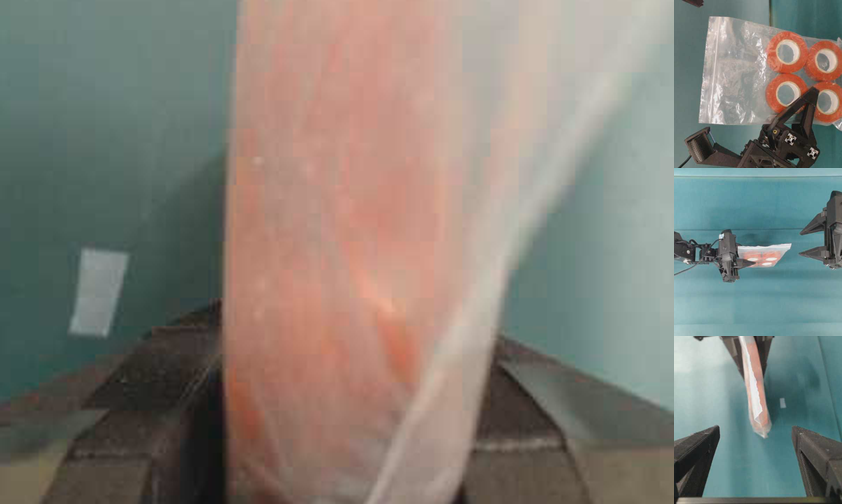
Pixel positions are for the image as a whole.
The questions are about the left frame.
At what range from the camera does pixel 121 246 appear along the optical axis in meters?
0.193

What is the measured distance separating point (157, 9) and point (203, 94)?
0.023m

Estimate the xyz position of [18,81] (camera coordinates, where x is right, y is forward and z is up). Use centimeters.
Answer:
(-5.9, 20.8, 3.1)

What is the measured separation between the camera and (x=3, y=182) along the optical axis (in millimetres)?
198

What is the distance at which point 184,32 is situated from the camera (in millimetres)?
216

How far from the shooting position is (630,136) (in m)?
0.214

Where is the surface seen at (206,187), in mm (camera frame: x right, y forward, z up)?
(-23, 198, 11)

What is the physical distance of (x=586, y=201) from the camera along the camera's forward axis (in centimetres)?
20.6

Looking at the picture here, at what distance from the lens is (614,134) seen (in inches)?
8.39

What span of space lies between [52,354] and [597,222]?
9.8 centimetres

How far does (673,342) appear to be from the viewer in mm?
193

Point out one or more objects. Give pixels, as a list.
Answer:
- clear zip bag [378,165]

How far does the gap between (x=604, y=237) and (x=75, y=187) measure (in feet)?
0.311

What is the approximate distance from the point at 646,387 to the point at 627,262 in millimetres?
25

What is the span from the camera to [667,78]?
222 millimetres
